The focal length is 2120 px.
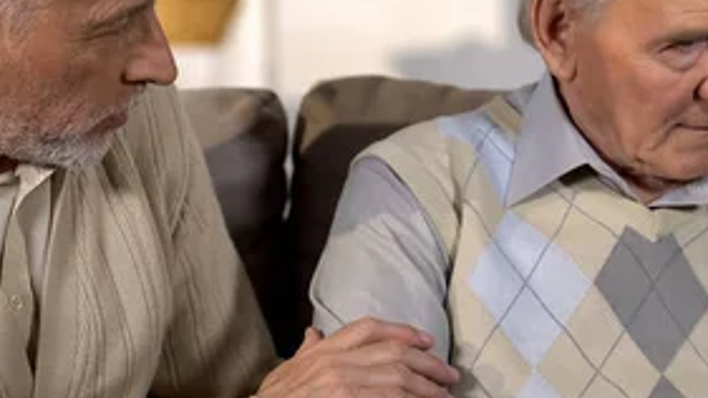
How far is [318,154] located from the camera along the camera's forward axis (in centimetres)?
225

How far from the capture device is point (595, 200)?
197 cm

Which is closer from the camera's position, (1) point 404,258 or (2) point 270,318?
(1) point 404,258

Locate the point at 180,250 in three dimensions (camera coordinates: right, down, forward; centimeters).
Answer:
(-17, 5, 205)

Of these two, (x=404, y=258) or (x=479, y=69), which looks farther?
(x=479, y=69)

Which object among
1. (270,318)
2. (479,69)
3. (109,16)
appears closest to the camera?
(109,16)

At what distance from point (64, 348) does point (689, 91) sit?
1.97 ft

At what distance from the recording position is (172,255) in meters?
2.04

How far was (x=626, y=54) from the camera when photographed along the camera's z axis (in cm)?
190

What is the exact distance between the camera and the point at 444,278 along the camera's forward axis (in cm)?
194

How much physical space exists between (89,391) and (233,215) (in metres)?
0.37

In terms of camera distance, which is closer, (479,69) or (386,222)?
(386,222)

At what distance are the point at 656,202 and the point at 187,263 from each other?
1.48 ft

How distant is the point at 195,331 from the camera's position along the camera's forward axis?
6.73ft

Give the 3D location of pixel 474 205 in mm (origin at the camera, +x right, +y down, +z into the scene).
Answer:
(111, 6, 1954)

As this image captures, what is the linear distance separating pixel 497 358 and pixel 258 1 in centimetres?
193

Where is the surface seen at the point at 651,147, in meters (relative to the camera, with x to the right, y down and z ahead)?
(0.27, -0.05, 1.92)

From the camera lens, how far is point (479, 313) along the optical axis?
6.29ft

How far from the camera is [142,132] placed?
205 centimetres

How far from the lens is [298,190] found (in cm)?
226

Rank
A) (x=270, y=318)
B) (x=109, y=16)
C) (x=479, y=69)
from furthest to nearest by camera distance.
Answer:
(x=479, y=69), (x=270, y=318), (x=109, y=16)

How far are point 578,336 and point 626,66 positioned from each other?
0.80ft

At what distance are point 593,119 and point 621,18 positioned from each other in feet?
0.36
